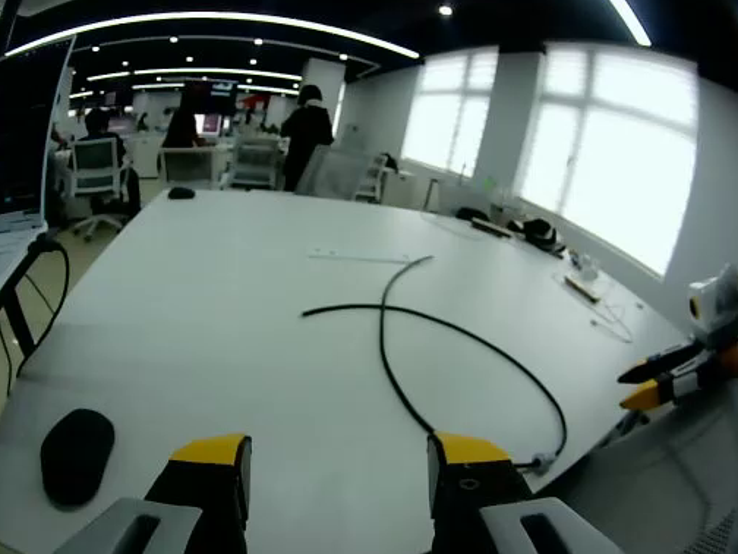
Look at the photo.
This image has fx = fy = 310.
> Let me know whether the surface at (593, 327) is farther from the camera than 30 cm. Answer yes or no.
yes
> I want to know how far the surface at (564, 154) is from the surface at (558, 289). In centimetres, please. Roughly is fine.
~207 cm
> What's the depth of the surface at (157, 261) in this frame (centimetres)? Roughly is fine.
~48 cm
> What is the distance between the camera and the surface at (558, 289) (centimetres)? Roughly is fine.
~91 cm
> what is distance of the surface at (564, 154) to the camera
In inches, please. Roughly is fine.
~87 in
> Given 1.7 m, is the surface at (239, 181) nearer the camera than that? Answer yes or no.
no
